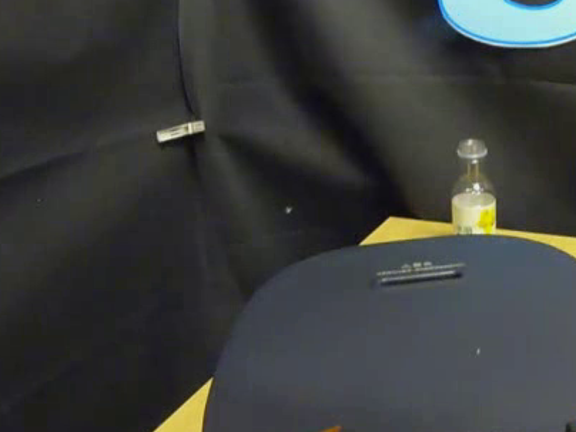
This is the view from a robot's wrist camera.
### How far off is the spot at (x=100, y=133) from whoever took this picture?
30 inches

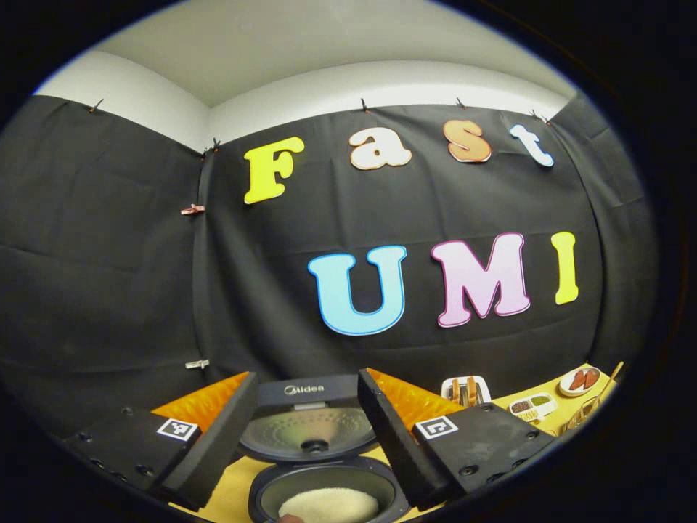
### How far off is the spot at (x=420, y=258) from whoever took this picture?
28 inches

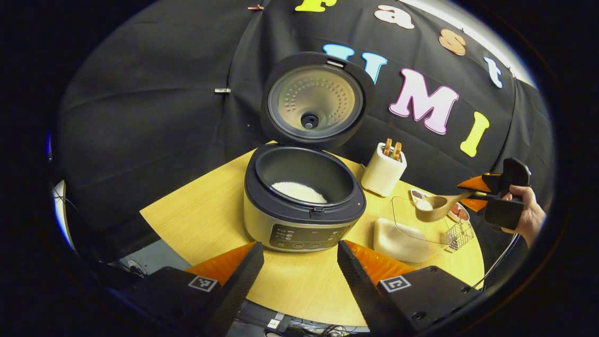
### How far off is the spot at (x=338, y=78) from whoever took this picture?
11 inches

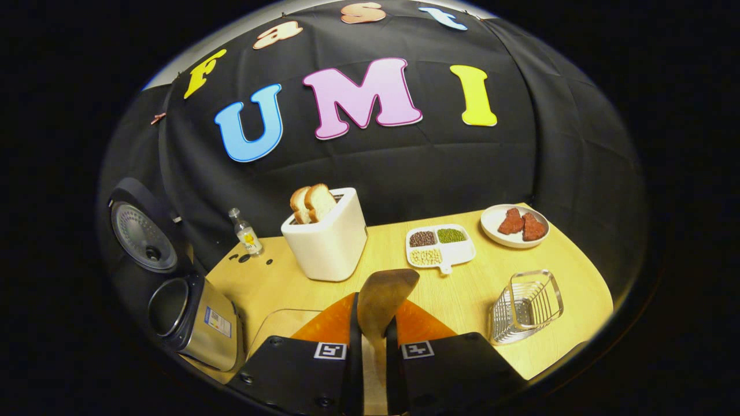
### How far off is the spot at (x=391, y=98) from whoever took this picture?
19 inches

